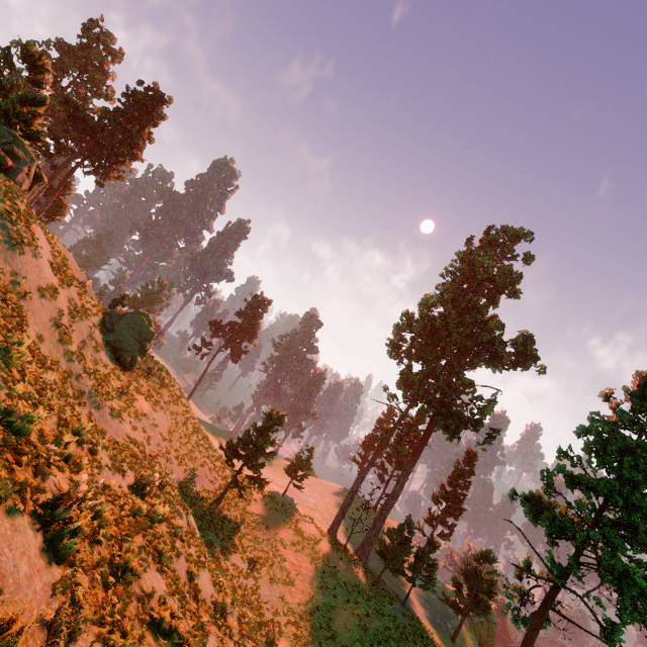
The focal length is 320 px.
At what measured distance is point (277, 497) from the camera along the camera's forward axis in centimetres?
3381

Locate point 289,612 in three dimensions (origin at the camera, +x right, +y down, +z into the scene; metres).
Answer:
(-2.10, 17.93, 20.09)

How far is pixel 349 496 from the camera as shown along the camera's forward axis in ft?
111

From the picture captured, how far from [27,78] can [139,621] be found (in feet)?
115

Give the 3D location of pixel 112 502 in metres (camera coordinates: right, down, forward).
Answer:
(-5.65, 4.81, 8.67)

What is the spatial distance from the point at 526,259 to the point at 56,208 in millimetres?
59656

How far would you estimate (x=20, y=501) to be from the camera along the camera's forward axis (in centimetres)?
479

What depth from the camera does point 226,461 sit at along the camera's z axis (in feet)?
84.5

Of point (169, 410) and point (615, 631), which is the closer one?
point (615, 631)

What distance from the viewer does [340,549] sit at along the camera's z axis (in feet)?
97.3

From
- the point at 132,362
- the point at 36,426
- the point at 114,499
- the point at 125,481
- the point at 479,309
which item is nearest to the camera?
the point at 36,426

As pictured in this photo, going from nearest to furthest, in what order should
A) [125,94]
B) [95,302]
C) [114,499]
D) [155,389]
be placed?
[114,499]
[95,302]
[155,389]
[125,94]

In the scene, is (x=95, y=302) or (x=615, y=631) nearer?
(x=615, y=631)

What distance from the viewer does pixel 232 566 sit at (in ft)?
66.4

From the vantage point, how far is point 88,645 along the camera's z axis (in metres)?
4.65

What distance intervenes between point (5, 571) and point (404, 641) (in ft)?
96.1

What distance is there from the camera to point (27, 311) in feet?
43.3

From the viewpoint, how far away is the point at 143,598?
661 centimetres

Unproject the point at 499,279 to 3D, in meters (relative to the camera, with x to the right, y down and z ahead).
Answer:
(20.09, -5.01, 36.84)

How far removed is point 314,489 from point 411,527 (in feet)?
83.9

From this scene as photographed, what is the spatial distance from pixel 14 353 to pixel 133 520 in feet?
17.3

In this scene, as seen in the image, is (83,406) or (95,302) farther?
(95,302)

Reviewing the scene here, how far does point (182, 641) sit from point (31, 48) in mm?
36109
